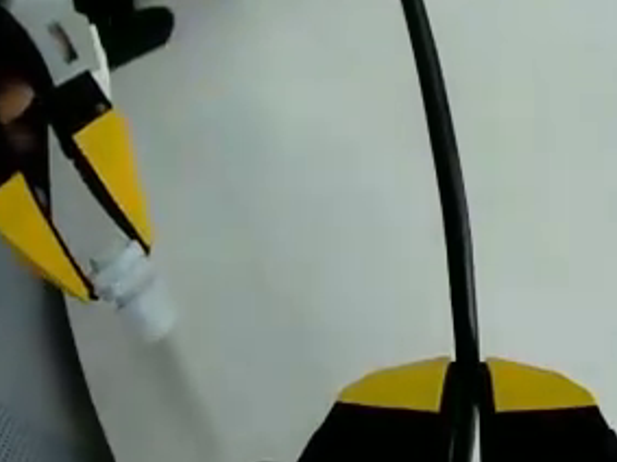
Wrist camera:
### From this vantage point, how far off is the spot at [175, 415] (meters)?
0.247 m

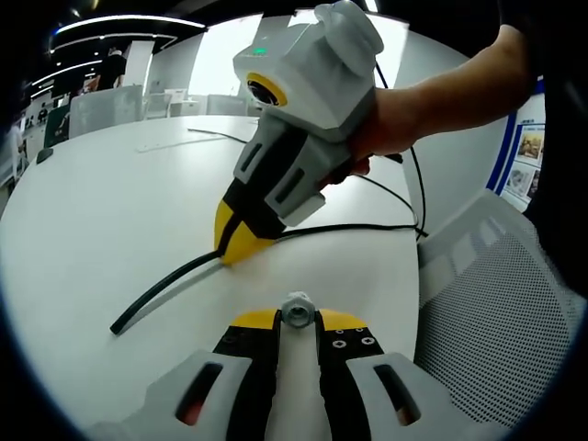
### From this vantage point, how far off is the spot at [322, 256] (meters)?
0.211 m

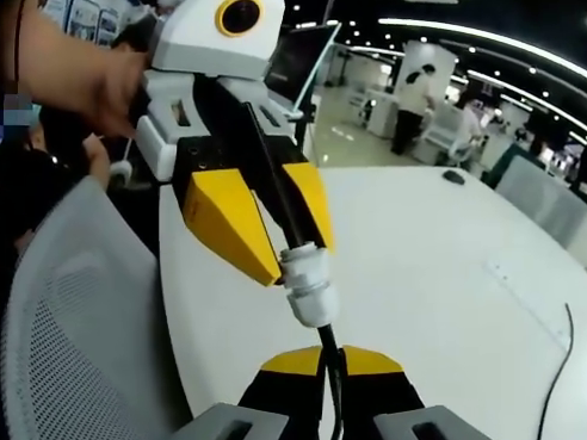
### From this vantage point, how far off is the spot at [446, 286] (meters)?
0.367 m

